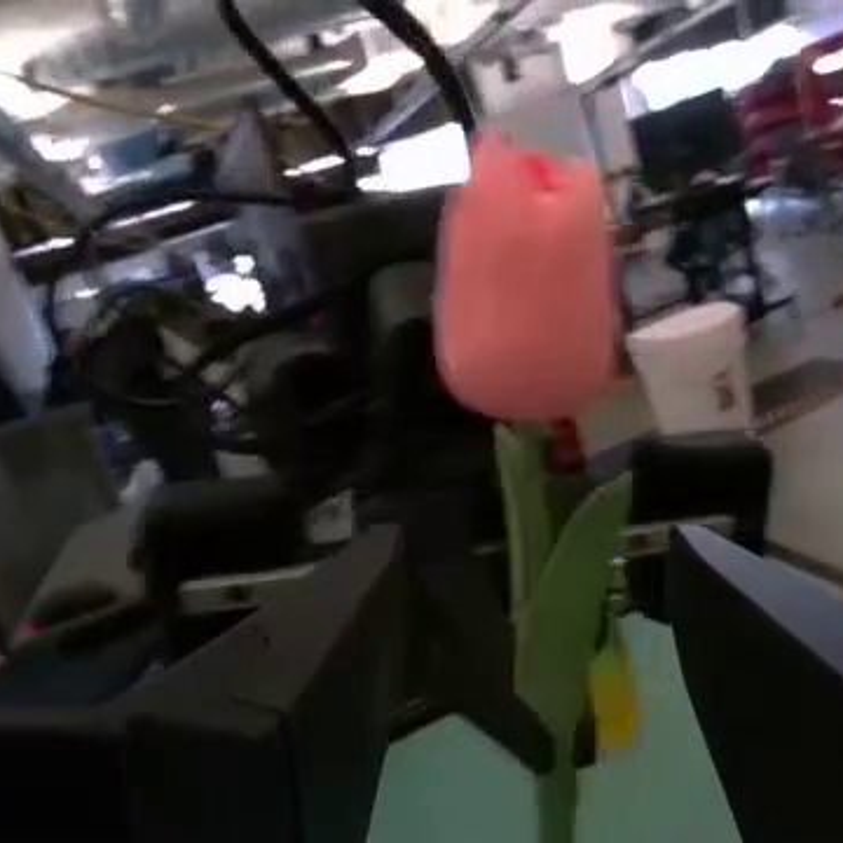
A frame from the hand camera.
left/right + up/down from the tool axis to the bloom at (525, 277)
Give it in millimeters. A rough figure will do.
Jog 3 millimeters left and 38 millimeters up.
How far ahead of the fingertips, in the direction they point, is the bloom at (525, 277) in millimeters? A rough figure will do.
12 millimeters ahead.
